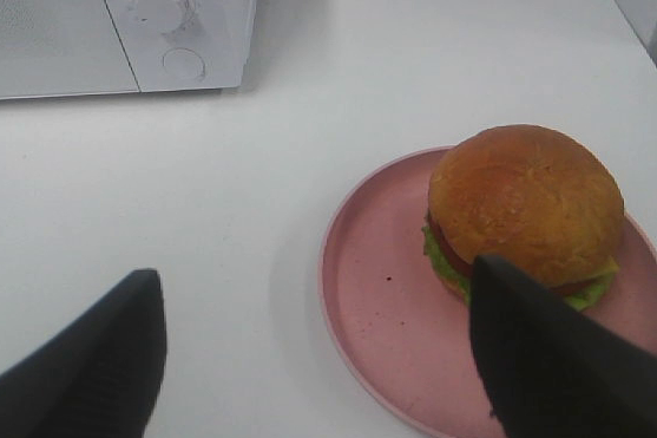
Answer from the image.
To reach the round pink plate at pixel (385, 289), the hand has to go right.
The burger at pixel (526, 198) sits 23 cm from the gripper's fingertips.
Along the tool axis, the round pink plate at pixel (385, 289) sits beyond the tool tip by 23 cm.
